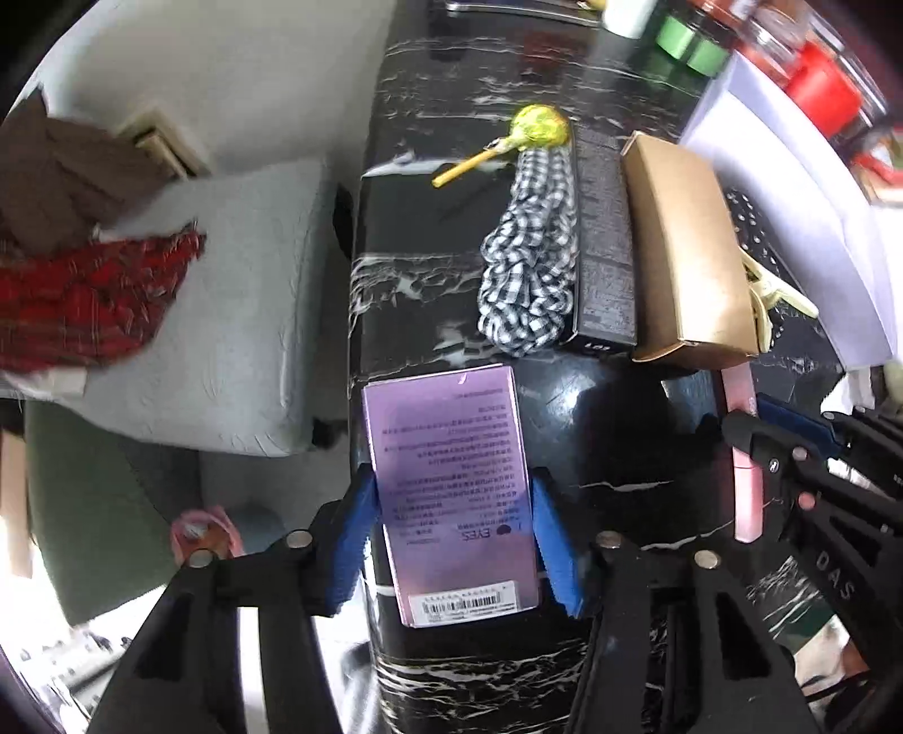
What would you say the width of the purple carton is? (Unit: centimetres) 4.9
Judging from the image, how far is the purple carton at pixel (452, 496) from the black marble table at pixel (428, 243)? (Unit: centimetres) 9.9
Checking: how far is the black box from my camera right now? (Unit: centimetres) 11.7
